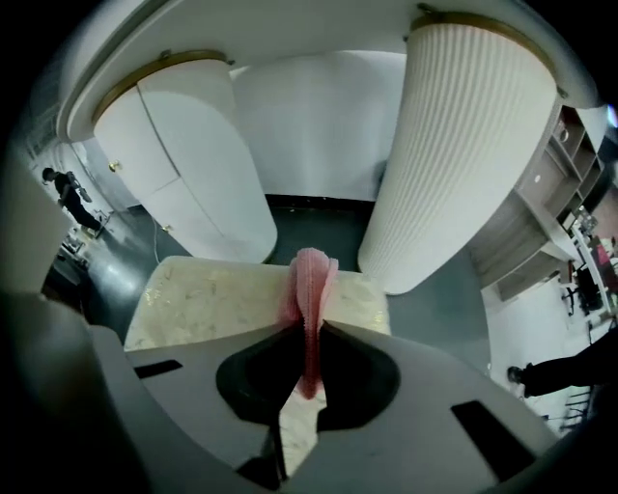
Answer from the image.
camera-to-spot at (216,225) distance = 0.387 m
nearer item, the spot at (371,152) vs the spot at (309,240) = the spot at (371,152)
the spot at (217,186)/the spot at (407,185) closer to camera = the spot at (407,185)
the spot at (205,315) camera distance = 0.121 m
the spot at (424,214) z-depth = 0.254 m
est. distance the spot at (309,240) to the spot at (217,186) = 0.489 m
